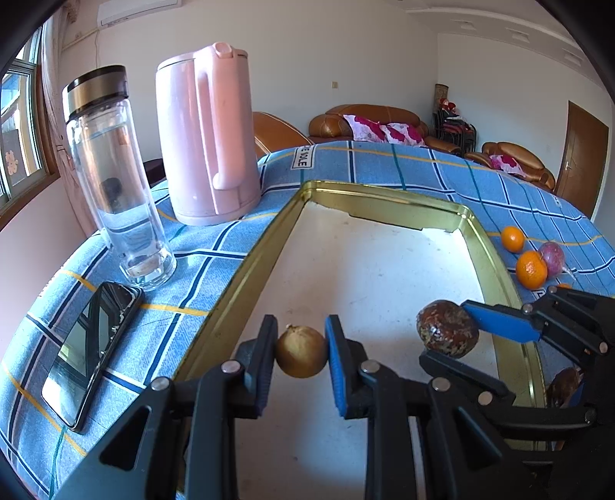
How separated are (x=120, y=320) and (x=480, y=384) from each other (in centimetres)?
25.6

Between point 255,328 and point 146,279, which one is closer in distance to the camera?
point 255,328

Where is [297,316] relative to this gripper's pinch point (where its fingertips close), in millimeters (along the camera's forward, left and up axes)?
(38, 2, -4)

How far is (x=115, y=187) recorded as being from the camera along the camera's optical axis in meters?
0.142

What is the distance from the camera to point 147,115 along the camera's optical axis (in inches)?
57.19

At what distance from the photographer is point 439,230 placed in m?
0.241

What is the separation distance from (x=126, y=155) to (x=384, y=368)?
229 mm

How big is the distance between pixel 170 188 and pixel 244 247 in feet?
0.490

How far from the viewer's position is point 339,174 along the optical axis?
13.20 inches

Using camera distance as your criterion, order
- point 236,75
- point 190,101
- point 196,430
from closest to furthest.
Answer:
point 196,430 → point 236,75 → point 190,101

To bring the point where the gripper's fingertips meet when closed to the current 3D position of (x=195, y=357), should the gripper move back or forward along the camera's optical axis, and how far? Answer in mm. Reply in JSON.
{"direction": "back", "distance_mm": 28}

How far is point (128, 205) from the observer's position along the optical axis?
15.9 centimetres

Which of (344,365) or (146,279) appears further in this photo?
(146,279)

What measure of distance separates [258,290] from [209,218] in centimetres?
15.9

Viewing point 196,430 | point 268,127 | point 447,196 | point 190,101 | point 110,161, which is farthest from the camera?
point 268,127

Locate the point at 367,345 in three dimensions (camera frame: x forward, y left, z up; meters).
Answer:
(0.148, -0.045, -0.056)

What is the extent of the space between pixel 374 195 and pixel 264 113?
1.265 metres

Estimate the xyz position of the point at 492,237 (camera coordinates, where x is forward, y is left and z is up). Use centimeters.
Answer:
(24.8, -27.1, 3.6)

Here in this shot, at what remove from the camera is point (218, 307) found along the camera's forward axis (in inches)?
4.83

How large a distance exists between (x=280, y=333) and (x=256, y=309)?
0.090ft

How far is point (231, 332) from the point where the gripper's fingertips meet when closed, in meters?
0.045

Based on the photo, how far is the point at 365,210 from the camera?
260mm

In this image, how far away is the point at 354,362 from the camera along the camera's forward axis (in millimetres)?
82

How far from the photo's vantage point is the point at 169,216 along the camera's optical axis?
0.308 metres

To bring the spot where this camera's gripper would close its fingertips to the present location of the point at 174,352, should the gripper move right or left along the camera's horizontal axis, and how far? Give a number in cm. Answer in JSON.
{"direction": "left", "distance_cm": 9.5}

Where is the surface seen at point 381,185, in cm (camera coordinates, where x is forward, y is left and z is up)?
(32.2, -12.1, 11.5)
